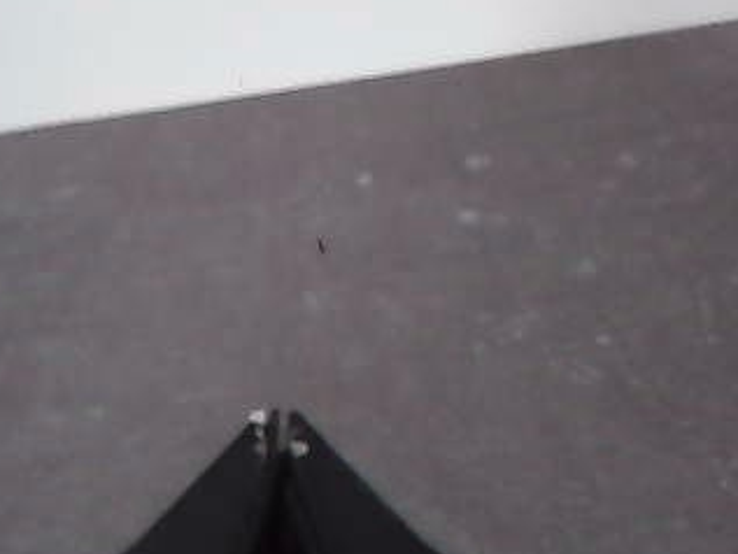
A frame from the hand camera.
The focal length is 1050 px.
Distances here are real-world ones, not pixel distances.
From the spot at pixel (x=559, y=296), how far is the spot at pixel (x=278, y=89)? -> 37.9 centimetres
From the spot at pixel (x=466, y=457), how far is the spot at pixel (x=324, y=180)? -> 27.8 centimetres
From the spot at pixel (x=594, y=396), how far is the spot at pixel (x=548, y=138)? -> 26.5 centimetres
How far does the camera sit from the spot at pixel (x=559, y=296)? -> 46.8 centimetres
